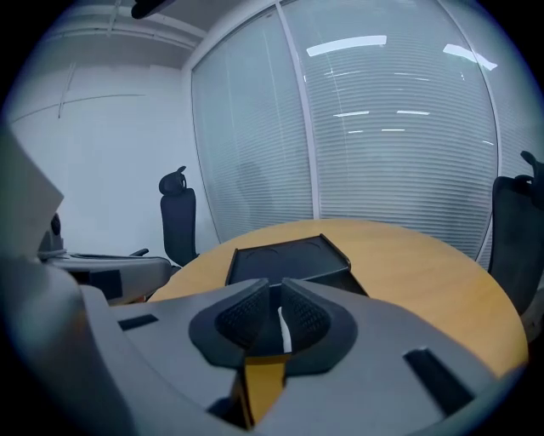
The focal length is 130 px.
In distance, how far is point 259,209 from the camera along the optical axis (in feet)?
2.948

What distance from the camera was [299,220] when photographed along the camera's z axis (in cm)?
66.1

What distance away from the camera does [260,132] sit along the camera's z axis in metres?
0.694

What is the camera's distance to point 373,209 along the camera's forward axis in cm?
52.9

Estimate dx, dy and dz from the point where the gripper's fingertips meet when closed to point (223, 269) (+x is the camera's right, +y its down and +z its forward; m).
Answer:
(-0.147, 0.103, 0.251)

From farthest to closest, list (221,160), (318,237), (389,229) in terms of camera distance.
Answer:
(221,160), (389,229), (318,237)

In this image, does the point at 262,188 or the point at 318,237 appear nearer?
the point at 318,237

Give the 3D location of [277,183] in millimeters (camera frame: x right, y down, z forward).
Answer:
(14, -205, 757)

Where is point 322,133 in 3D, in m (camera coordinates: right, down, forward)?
(0.227, -0.405, 0.534)

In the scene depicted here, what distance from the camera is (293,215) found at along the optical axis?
77.4 cm

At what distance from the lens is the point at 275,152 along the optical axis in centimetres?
69.3

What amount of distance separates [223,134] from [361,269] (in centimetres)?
112.0

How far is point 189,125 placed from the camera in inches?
38.52

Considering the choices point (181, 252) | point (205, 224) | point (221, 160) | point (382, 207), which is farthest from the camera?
point (205, 224)

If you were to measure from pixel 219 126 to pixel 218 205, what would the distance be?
67.9 cm

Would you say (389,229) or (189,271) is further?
(389,229)

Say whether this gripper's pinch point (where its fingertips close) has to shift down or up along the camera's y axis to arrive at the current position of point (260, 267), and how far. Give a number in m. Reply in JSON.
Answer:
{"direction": "down", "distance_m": 0.050}

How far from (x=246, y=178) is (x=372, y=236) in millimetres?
797

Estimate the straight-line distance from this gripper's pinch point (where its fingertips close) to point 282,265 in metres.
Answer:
0.153

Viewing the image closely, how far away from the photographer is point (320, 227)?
1.805ft

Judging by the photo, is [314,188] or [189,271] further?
[314,188]

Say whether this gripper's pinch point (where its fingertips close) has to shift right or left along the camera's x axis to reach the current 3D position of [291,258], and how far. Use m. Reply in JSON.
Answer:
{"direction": "right", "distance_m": 0.041}

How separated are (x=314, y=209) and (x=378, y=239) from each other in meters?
0.357

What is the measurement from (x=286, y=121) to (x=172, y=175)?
75.5cm

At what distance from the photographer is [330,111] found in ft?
1.556

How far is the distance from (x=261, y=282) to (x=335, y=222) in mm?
568

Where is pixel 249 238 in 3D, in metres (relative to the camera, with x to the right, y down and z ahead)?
(-0.109, 0.090, 0.536)
